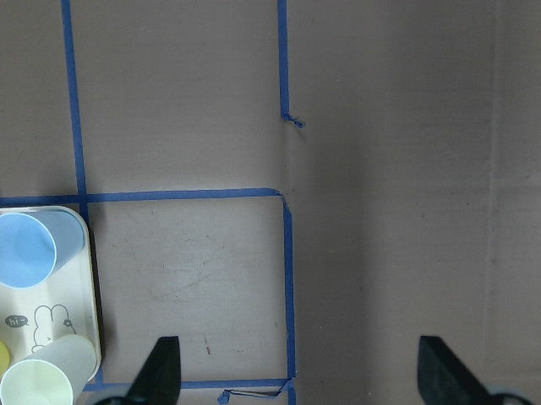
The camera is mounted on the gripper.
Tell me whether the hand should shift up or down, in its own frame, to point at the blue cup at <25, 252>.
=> down
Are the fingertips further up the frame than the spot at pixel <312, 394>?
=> yes
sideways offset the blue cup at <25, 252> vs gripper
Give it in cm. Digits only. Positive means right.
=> -28.9
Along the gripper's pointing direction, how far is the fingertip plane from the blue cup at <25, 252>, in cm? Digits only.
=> 27.1
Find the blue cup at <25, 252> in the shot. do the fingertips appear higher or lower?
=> lower
